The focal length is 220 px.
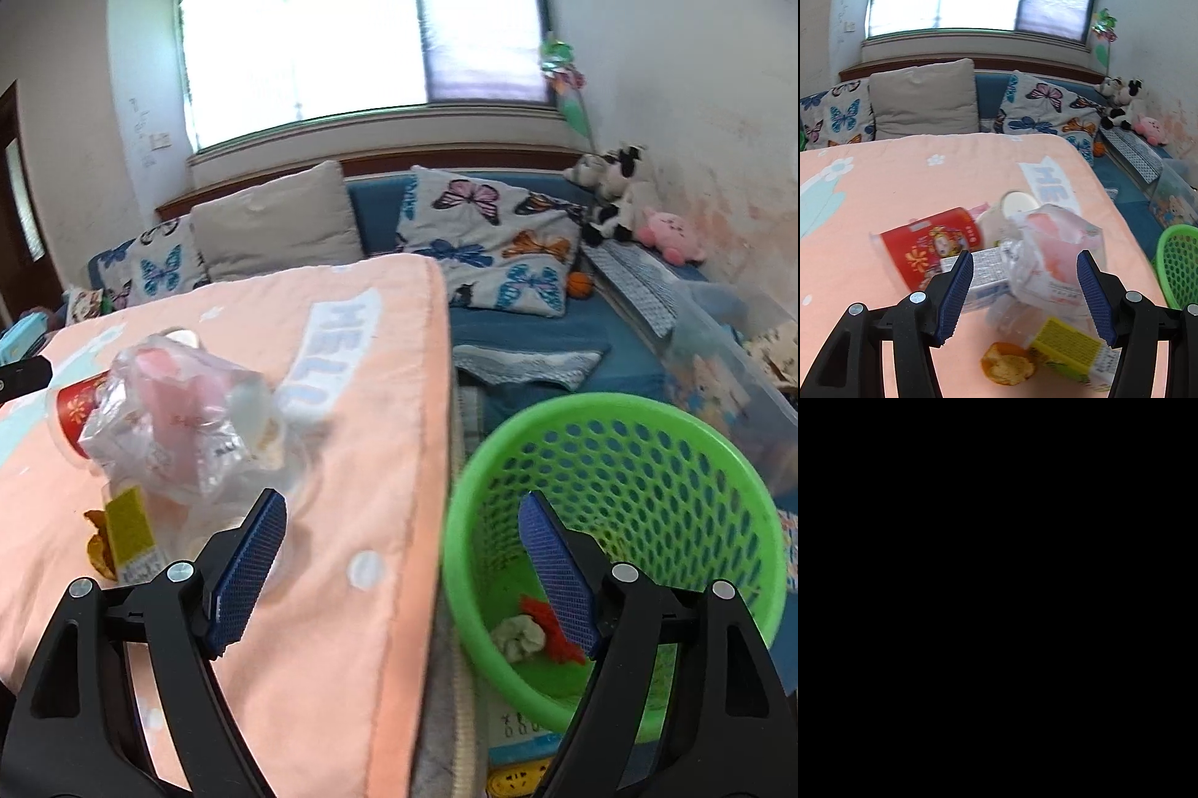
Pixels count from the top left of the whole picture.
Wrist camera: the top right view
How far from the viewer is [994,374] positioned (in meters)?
0.163

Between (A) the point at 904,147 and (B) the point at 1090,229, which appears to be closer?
(B) the point at 1090,229

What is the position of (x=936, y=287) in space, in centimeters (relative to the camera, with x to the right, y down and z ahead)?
(-2.7, 3.7, 8.7)

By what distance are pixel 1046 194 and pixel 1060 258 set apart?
0.224 metres

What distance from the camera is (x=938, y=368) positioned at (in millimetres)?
175

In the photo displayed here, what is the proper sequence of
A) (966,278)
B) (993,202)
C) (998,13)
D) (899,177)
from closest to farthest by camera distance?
(966,278), (993,202), (899,177), (998,13)

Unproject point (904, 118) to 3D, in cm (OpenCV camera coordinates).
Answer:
(-50.0, -41.5, 103.4)

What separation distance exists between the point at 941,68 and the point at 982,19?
0.984m

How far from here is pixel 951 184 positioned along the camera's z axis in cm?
40.9

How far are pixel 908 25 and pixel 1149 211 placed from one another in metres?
2.213

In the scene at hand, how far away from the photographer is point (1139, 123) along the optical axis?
3.332 feet

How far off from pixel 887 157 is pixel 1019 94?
33.70 inches

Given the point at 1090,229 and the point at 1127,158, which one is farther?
the point at 1127,158

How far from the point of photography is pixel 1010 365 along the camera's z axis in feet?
0.530

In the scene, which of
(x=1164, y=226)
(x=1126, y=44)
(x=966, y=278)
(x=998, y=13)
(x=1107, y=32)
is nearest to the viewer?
(x=966, y=278)

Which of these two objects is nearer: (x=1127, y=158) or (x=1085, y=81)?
(x=1127, y=158)

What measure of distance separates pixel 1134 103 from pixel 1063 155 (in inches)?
36.04

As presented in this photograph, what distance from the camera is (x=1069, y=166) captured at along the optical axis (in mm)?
489

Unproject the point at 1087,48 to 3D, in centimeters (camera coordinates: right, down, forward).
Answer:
(77.6, -139.3, 157.8)

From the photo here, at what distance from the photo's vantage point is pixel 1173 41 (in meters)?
0.706

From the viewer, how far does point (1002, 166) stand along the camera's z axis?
46.3cm

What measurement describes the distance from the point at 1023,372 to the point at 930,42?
201.4cm

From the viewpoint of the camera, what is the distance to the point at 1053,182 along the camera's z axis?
43.8 centimetres
